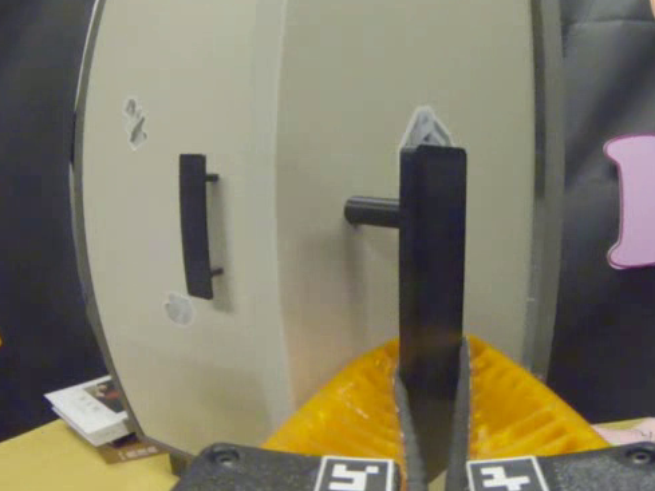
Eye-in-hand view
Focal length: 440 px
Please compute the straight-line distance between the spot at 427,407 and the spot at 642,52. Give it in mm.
Around 787 mm.
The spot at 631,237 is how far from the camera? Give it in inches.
Roughly 23.8 in from the viewpoint.
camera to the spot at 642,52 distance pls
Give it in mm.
It's about 528 mm away.
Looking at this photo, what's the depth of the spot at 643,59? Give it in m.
Roughly 0.530 m from the viewpoint.
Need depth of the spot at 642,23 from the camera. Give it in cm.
The camera is 51.2 cm from the spot at 642,23.
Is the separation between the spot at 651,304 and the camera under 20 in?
No.
